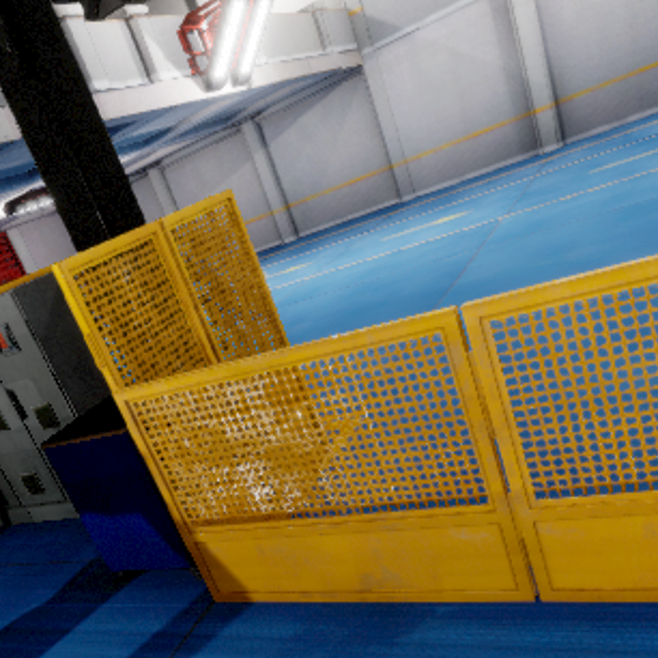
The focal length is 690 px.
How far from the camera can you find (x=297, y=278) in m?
15.6

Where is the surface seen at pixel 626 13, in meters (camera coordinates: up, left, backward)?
(6.94, -6.68, -18.67)

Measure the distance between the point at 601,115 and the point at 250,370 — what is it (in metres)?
18.3

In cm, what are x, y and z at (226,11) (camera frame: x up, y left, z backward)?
(518, 184, -1285)

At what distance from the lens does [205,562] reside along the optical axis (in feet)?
13.3

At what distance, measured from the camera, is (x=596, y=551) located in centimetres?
309

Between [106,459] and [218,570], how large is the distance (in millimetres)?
1027

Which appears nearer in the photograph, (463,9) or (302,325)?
(302,325)

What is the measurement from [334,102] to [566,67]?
6.18 metres

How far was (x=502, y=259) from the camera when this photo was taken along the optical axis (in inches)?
407

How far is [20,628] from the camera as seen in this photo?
457cm

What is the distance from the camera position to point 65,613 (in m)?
4.57

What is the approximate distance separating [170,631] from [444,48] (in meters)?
18.9

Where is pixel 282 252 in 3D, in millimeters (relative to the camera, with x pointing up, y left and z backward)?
(2096, 1507, -21454)

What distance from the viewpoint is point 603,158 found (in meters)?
15.5

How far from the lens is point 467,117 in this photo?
20.5m

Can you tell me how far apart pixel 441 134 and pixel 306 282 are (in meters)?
8.31

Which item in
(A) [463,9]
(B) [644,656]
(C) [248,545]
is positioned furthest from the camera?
(A) [463,9]

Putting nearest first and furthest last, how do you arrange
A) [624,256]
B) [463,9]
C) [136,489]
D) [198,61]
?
[136,489], [624,256], [198,61], [463,9]

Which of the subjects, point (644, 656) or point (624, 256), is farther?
point (624, 256)

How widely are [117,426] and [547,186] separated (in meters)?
12.4

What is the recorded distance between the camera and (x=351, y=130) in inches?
864

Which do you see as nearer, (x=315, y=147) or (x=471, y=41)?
(x=471, y=41)
